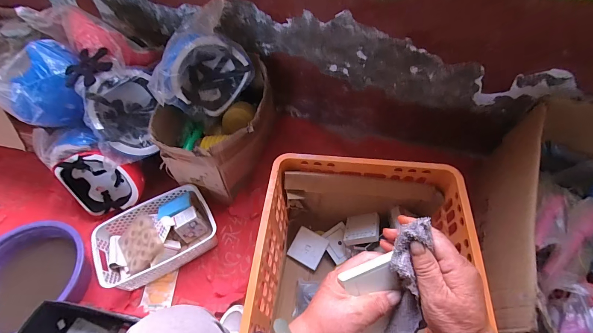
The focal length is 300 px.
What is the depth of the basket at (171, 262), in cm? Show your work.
Edges: (95, 270), (211, 212)
Real span: about 36.0 cm
Span in the image = sqrt((211 - 95)^2 + (270 - 212)^2) = 130 px
Depth = focal length * real span / span in the image = 300 * 36.0 / 130 = 83.1 cm
